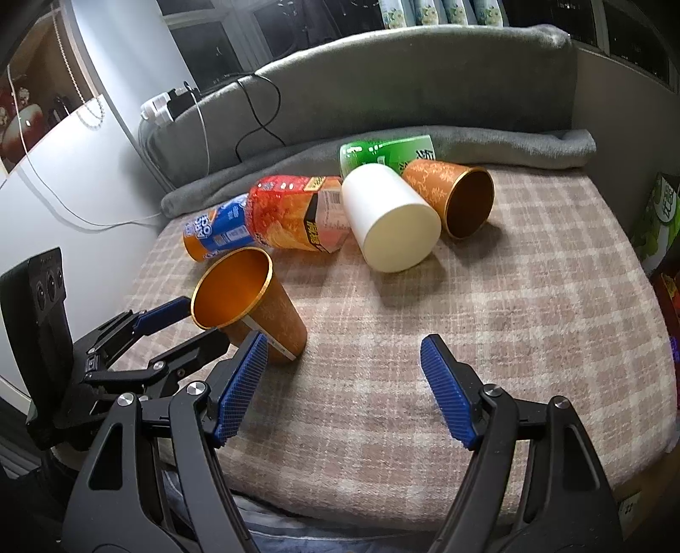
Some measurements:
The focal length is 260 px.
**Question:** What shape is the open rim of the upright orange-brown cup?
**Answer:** Round.

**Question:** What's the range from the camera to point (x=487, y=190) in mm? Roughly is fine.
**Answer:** 229 millimeters.

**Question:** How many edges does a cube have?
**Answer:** A cube has 12 edges.

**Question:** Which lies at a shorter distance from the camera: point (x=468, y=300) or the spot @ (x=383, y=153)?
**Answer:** Point (x=468, y=300).

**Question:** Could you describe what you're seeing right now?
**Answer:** Several cups and colourful packages sit on a plaid-covered surface in front of a grey padded backrest, with black gripper fingers with blue pads in the foreground.

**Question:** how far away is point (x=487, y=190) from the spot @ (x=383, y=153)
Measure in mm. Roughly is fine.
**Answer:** 131 millimeters.

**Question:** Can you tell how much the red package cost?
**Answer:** No, I can't tell its price.

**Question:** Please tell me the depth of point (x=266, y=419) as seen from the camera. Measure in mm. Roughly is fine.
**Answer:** 188 millimeters.

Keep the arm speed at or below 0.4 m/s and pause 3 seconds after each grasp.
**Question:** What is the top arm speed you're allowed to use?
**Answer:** 0.4 m/s

